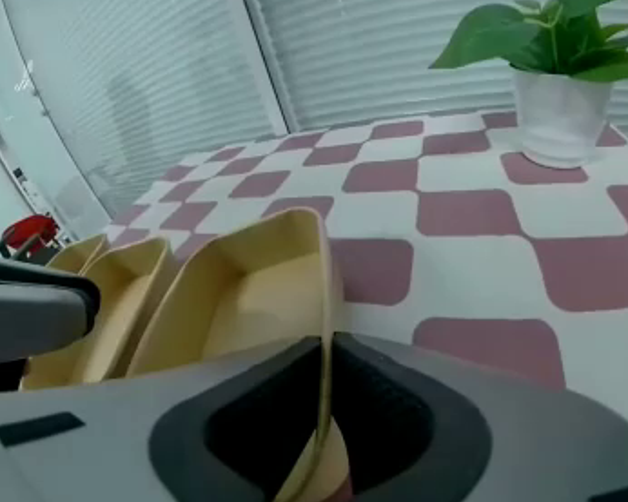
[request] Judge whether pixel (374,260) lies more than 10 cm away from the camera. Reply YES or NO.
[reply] YES
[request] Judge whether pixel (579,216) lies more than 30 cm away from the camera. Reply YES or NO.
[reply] NO
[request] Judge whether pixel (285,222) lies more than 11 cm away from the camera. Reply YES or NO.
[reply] YES
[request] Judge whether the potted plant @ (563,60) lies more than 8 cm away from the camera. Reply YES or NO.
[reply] YES
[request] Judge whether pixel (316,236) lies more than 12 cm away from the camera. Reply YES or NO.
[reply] YES
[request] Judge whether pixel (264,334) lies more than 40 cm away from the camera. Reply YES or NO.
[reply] NO
